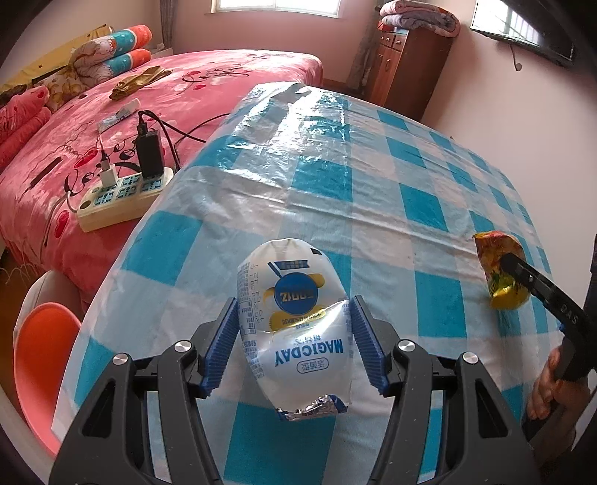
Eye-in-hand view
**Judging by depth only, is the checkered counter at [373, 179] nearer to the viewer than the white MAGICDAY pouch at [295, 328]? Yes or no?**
no

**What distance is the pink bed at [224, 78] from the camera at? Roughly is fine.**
Approximately 64 cm.

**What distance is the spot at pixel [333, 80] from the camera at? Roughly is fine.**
The camera is 205 cm from the spot at pixel [333, 80].

